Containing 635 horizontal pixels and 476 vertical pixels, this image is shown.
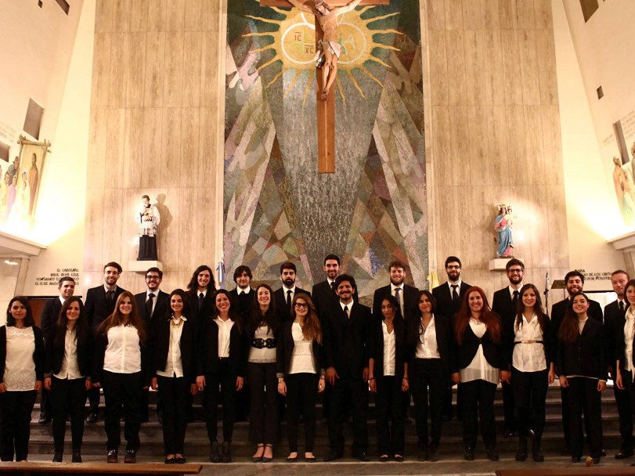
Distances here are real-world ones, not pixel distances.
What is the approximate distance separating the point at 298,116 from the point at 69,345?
5733 mm

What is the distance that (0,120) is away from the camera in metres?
7.43

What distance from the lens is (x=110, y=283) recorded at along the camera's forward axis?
200 inches

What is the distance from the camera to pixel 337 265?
490cm

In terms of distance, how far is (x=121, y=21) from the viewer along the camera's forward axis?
30.1ft

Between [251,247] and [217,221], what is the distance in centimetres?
66

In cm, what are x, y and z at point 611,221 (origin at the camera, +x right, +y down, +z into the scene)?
(448, -24, 886)

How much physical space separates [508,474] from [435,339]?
1531mm

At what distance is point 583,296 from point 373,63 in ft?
19.4

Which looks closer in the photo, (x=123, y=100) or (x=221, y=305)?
(x=221, y=305)

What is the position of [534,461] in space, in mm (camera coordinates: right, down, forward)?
(1631, 1683, 4357)

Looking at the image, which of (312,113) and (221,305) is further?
(312,113)

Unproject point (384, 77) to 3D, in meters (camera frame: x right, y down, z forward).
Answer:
(1.06, -2.57, 9.15)

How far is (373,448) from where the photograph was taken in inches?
185

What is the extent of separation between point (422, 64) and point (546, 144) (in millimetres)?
2310

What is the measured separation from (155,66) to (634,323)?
25.1 ft

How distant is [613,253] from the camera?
28.8ft

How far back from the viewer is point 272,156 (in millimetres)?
8950

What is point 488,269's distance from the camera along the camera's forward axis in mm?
8700

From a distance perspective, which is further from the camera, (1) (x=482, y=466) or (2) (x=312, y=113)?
(2) (x=312, y=113)

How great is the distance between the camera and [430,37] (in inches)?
364
